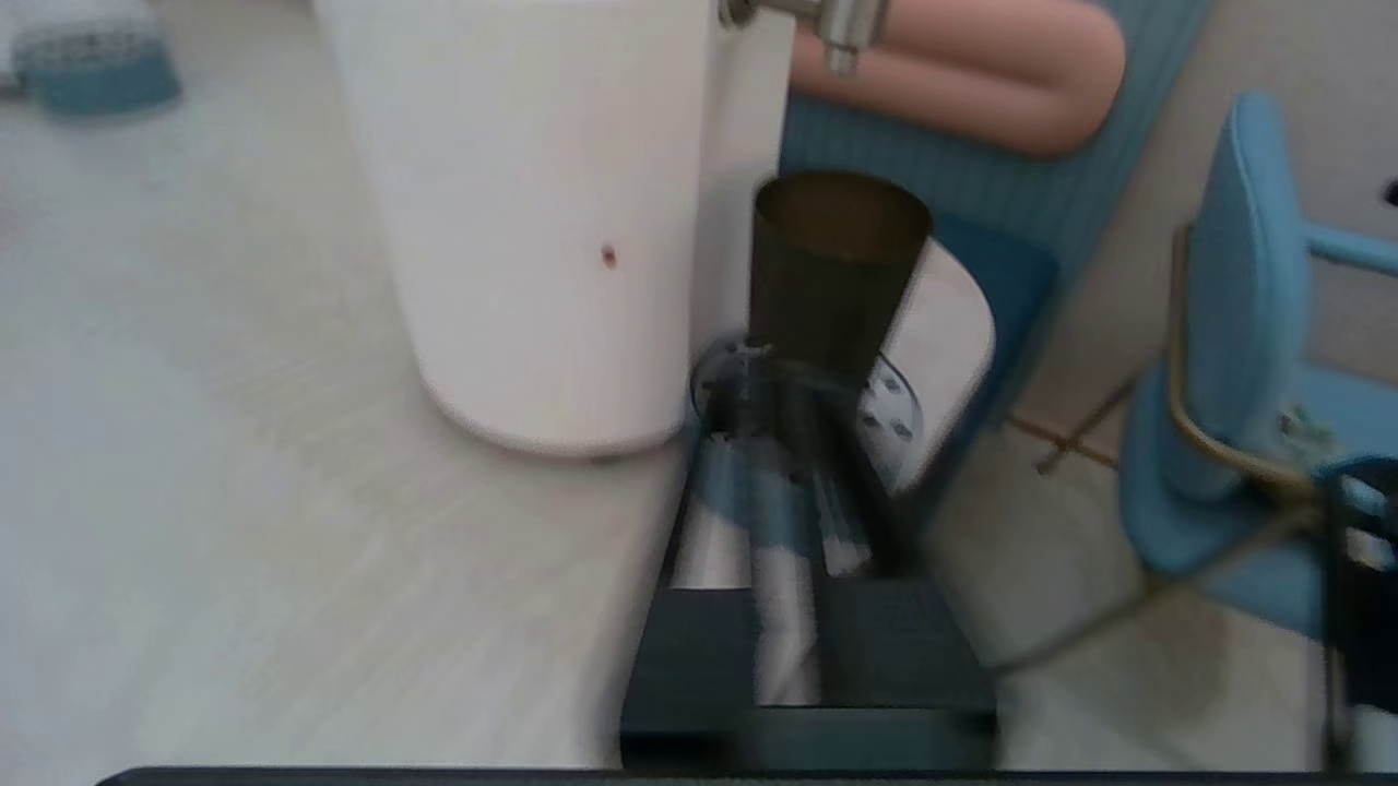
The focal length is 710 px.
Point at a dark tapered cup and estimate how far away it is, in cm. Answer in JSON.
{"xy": [836, 274], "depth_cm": 27.5}
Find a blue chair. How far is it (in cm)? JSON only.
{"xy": [1234, 329], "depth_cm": 65.8}
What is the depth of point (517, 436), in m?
0.38
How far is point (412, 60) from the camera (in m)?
0.26
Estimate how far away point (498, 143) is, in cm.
26.8
